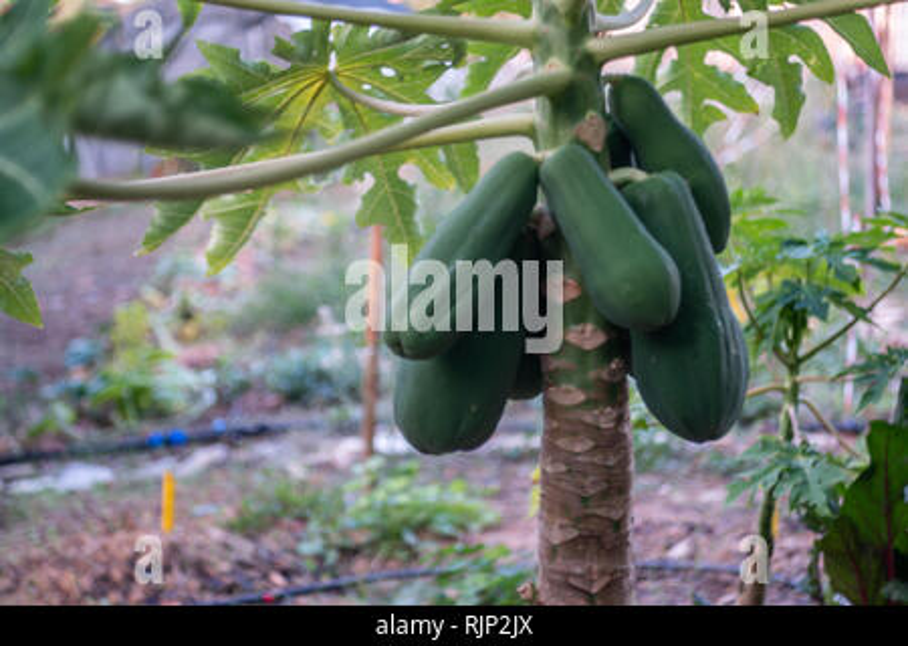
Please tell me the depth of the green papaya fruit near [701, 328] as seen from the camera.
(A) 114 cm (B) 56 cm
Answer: A
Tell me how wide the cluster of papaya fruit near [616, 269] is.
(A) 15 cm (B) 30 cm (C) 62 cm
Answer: B
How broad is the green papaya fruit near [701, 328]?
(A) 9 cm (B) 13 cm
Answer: A
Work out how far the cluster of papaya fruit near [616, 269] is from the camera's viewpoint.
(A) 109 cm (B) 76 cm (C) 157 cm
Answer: A
